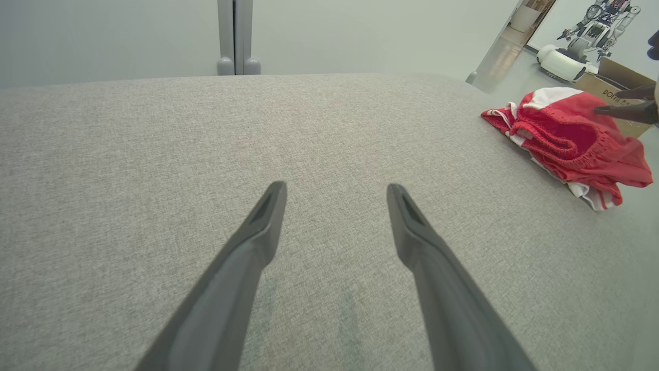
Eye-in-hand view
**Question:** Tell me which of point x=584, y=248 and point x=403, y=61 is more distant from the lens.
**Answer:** point x=403, y=61

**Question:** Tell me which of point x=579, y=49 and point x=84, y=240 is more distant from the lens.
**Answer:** point x=579, y=49

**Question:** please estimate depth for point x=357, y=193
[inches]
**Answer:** 8.4

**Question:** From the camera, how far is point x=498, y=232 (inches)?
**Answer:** 9.0

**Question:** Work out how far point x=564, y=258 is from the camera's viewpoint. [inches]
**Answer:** 9.3

